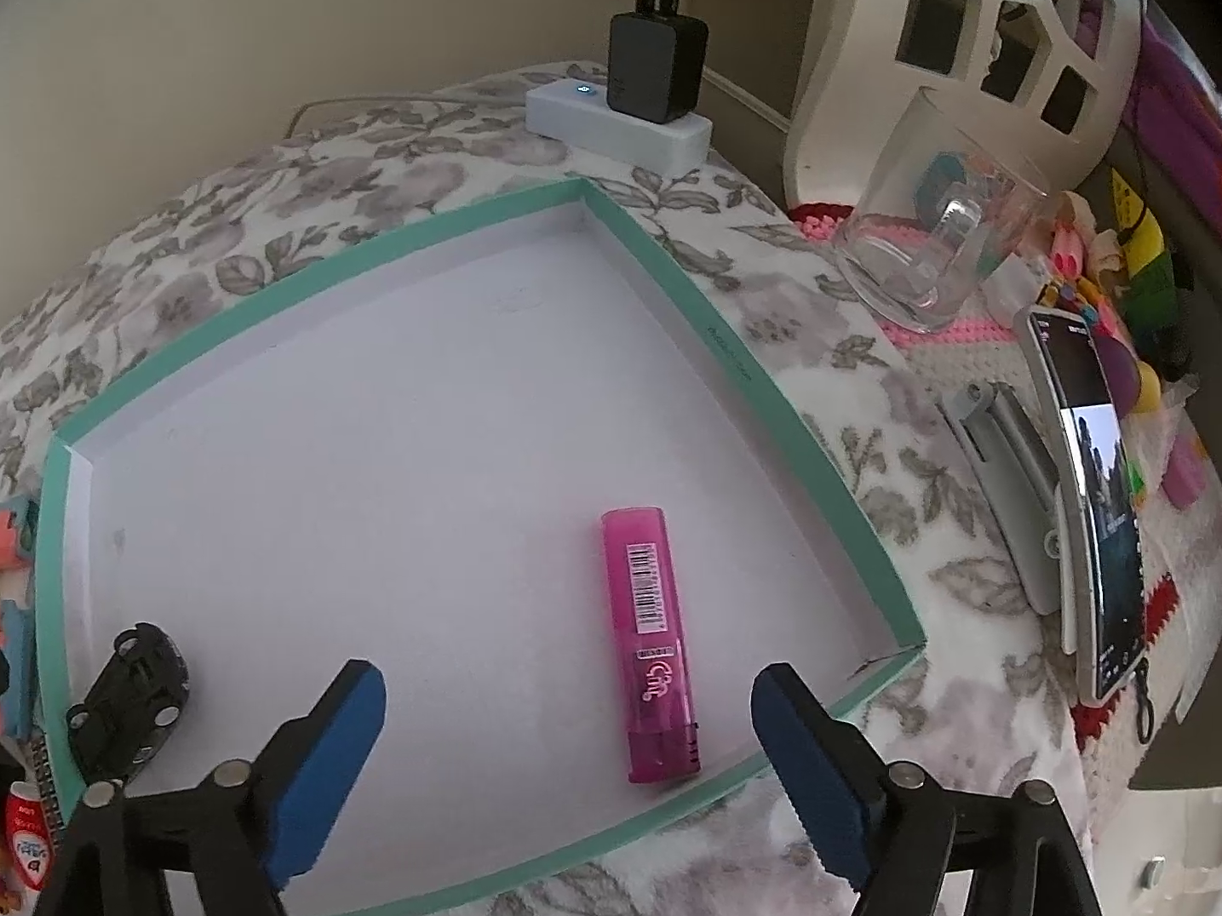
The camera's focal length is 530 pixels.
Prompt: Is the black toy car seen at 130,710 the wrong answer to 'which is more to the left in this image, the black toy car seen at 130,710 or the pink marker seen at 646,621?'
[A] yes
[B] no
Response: B

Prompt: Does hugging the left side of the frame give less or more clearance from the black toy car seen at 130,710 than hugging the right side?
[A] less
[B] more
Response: A

